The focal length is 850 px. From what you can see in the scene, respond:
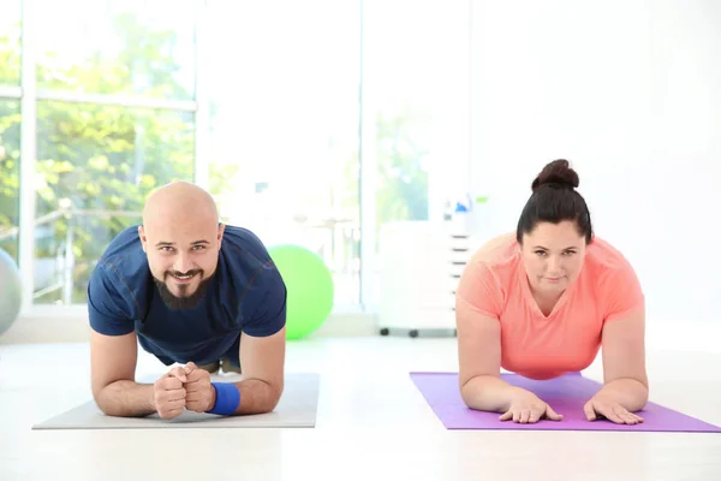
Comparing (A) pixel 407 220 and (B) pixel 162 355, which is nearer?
(B) pixel 162 355

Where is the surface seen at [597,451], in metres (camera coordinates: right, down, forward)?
(0.58, 0.52, 2.08)

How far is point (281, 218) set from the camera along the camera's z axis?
239 inches

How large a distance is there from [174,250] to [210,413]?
21.3 inches

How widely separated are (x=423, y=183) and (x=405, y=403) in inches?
142

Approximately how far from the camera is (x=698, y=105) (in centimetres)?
493

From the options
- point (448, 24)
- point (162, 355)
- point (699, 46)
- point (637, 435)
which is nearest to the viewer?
point (637, 435)

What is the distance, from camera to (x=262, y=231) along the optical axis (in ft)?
19.8

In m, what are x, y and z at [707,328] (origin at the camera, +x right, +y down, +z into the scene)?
(1.95, 0.50, 4.78)

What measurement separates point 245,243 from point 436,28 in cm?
421

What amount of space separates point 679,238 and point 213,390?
345 centimetres

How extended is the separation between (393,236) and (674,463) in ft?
12.9

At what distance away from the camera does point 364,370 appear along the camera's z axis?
12.8 feet

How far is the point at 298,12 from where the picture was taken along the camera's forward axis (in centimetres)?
611

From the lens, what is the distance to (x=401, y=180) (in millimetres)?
6328

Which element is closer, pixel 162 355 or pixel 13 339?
pixel 162 355

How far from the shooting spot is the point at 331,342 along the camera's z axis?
5.46 meters

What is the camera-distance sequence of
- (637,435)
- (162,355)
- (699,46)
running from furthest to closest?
(699,46), (162,355), (637,435)

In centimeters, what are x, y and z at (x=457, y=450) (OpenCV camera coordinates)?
(24, 52, 210)

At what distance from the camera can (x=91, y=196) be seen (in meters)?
5.63

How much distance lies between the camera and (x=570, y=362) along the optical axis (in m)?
2.75

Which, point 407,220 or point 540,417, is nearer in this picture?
point 540,417

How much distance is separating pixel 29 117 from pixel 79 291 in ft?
3.84
